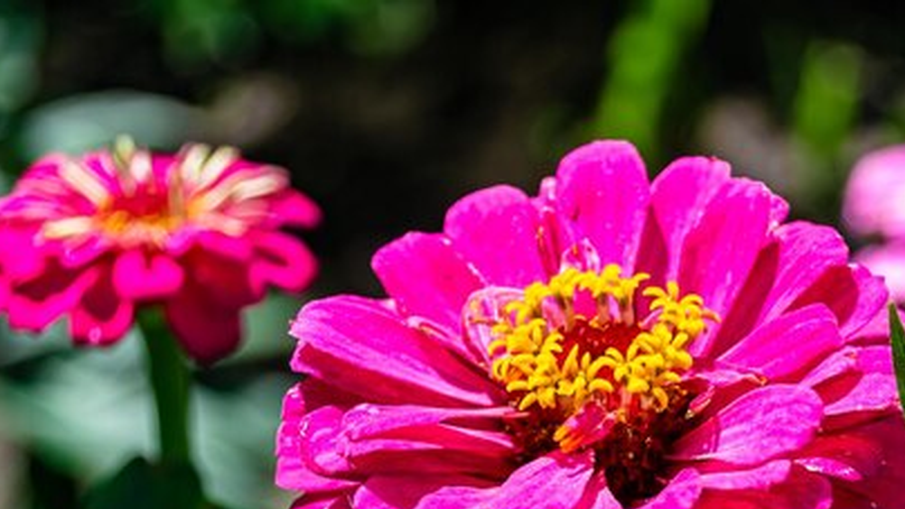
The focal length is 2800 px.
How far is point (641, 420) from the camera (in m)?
0.325
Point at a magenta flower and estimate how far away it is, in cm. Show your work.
Position in the image: (605, 440)
Edges: (278, 463), (901, 418)
Size in the image = sqrt((901 - 278)^2 + (463 - 418)^2) = 625 px
Real size ≈ 7.0 cm
Depth = focal length * real size / size in the image = 2800 * 7.0 / 625 = 31.4 cm
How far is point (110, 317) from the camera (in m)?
0.385
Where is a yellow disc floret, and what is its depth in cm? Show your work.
Position in the image: (594, 348)
Edges: (493, 364), (711, 319)
Size in the image = sqrt((711 - 493)^2 + (364 - 319)^2) = 223 px
Real size ≈ 2.6 cm
Depth = focal length * real size / size in the image = 2800 * 2.6 / 223 = 32.6 cm
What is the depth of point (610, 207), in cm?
33.8
